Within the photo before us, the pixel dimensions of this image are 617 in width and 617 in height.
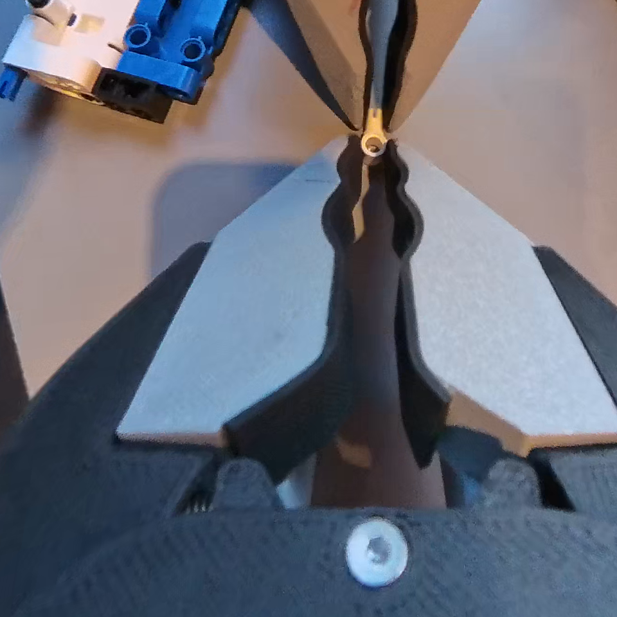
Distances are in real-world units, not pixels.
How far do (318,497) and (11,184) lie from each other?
0.382ft

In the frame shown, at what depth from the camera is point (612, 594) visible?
5.1 cm

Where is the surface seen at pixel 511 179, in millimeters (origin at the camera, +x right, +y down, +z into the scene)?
(62, -40, 147)

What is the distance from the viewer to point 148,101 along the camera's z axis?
13.6 centimetres

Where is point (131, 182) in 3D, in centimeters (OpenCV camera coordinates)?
(-4.8, -3.8, 14.7)

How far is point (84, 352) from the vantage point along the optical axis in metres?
0.082

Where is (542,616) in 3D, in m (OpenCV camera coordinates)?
(0.021, 0.026, 0.050)

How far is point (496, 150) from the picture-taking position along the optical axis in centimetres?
14.7

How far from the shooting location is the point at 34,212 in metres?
0.148

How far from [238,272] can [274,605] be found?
0.051 meters

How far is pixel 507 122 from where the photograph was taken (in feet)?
0.481

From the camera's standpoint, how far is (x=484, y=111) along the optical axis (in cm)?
14.7

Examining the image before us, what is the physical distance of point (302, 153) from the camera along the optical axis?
0.147 meters

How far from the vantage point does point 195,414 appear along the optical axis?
0.073 m
